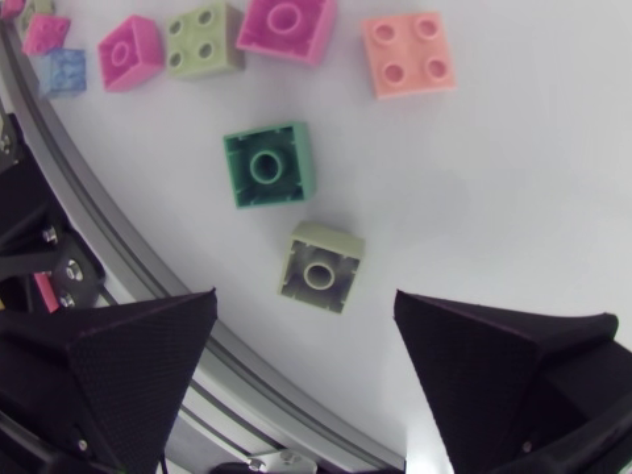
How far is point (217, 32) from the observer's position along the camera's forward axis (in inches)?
3.84

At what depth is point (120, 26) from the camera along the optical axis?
0.326ft

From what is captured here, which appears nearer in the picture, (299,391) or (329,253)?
(329,253)

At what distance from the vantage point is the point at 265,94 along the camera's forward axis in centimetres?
12.4

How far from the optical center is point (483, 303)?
13.9cm

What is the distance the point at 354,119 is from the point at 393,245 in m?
0.061

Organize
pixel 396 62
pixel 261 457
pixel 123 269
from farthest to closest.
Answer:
pixel 261 457
pixel 123 269
pixel 396 62

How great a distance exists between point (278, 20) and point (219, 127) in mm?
60

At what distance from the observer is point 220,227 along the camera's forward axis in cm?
15.5

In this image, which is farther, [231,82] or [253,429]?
[253,429]

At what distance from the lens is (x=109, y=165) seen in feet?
0.516

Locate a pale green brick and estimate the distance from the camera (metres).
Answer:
(321, 263), 0.121 metres

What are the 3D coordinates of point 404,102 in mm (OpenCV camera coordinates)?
(38, -56, 113)

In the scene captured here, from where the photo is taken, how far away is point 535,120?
101 mm

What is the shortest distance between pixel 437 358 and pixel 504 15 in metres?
0.142

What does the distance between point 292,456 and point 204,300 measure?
0.147 m

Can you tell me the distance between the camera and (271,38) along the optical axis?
0.097 meters

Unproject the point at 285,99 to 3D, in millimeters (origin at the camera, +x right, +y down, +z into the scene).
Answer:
(-14, -61, 123)
